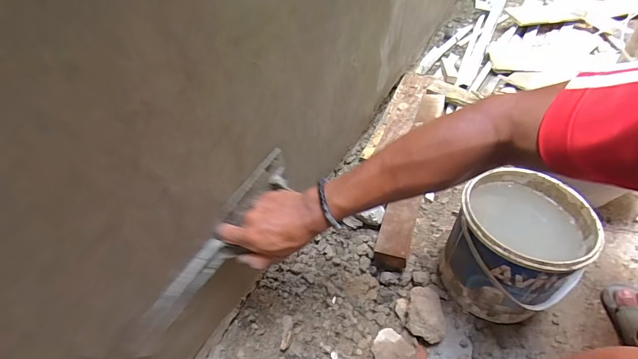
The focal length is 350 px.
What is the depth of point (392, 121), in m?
0.920
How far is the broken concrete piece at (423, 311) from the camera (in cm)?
58.0
